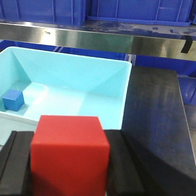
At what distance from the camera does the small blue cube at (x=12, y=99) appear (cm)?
47.4 centimetres
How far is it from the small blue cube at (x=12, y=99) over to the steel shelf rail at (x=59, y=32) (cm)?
29.6 centimetres
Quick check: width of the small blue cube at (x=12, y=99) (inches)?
2.1 inches
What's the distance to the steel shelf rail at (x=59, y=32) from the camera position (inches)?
26.2 inches
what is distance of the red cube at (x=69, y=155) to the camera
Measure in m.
0.088 metres
